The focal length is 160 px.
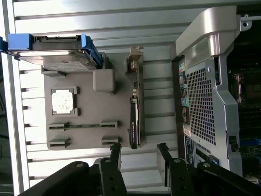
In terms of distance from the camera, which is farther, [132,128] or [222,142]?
[132,128]

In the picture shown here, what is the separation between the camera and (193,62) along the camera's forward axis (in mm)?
275

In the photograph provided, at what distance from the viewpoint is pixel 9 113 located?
358mm

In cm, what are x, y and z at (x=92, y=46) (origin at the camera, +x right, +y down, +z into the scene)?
(-5.1, -7.4, 22.0)

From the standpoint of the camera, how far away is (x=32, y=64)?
1.173ft

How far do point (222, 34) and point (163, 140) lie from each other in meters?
0.242

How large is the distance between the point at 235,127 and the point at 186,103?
130mm

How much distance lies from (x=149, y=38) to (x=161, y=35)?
0.028 meters

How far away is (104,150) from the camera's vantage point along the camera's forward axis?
0.363 meters

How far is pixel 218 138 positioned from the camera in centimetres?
21.4

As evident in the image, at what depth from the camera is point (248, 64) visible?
0.342 metres

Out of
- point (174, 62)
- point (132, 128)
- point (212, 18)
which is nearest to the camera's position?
point (212, 18)

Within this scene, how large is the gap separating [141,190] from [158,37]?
34.6 cm

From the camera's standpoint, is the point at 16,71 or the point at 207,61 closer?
the point at 207,61

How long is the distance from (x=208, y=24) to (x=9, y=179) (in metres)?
1.614

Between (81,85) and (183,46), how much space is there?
0.732 ft

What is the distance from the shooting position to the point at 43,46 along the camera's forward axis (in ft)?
0.667

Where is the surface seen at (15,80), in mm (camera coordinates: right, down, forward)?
(-258, -44, 357)

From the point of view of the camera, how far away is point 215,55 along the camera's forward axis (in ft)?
0.669

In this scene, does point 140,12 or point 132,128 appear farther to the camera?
point 140,12

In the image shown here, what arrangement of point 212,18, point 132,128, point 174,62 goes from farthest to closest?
point 174,62
point 132,128
point 212,18

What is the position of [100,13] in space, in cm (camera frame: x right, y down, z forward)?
(-6.7, -19.4, 35.8)

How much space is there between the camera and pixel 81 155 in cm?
36.3
